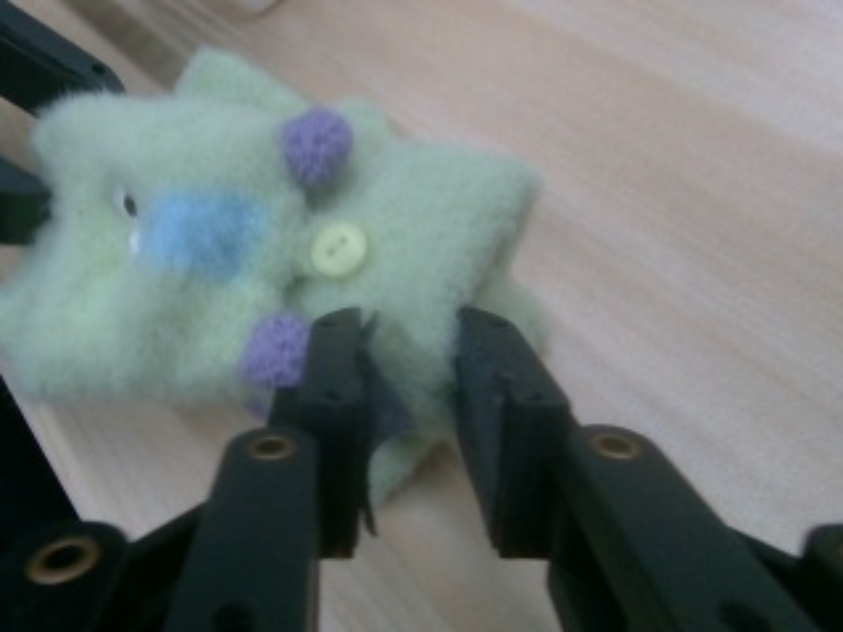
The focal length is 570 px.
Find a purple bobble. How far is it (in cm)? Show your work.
Location: (275, 348)
Edges: (264, 388), (288, 315)
Span in the image = sqrt((288 - 264)^2 + (388 - 315)^2) = 77 px
Real span: about 1.3 cm
Distance from the camera = focal length * real span / span in the image = 570 * 1.3 / 77 = 9.6 cm
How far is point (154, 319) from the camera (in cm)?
12.1
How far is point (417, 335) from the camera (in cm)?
9.7
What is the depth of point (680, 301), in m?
0.130
